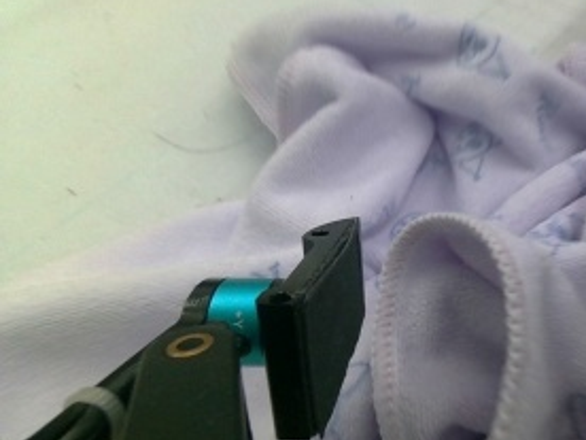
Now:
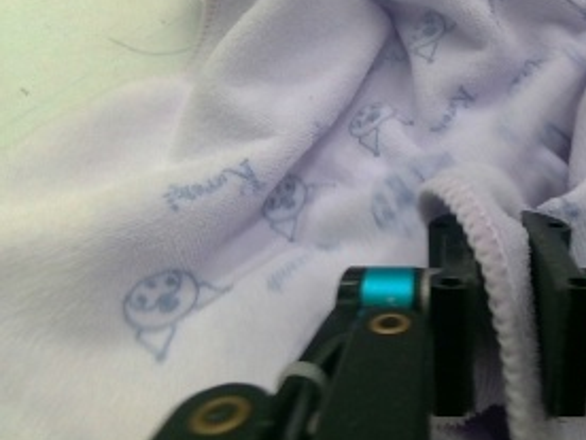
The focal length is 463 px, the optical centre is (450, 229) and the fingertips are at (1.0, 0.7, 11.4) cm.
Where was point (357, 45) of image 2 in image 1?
[404, 151]
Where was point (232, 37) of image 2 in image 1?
[286, 148]
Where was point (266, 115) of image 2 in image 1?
[304, 217]
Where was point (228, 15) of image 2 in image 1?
[283, 124]
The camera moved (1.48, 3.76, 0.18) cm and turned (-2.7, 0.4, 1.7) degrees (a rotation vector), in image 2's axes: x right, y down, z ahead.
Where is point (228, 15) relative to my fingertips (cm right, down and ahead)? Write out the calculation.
Same point in image 1: (283, 124)
Lens distortion: small
Without the rotation = (283, 124) rotated by (2.7, -0.4, -1.7) degrees = (274, 106)
Parallax in y = 106 − 15 = 91 px
Pixels from centre = 106 − 229 = -123 px
Depth = (focal length × move down − pixels from centre × move ahead) ÷ parallax = (463 × 3.76 − (-123) × 0.18) ÷ 91 = (1740.88 − (-22.14)) ÷ 91 = 1763.02 ÷ 91 = 19.4 cm
Right of the camera ≈ -9.4 cm
Down from the camera ≈ -9.0 cm
Offset = (right, down, depth) − fingertips = (-9.4, -9.0, 19.4) − (1.0, 0.7, 11.4) = (-10.4, -9.7, 8.0) cm
Between the fingers? no
